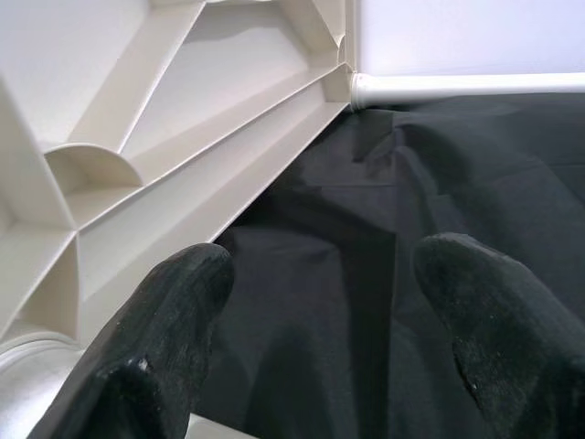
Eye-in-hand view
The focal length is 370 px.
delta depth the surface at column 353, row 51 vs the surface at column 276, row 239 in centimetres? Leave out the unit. 24.9
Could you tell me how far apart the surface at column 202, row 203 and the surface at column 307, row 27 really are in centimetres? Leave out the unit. 23.0
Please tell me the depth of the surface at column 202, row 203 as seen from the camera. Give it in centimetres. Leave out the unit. 24.1
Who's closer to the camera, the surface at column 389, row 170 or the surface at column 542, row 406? surface at column 542, row 406
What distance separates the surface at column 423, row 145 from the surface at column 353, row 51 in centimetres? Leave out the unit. 21.8
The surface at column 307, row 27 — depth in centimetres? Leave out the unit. 36.7
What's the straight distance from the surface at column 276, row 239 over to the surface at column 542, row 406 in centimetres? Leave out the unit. 17.5
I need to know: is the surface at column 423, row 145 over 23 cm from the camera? Yes
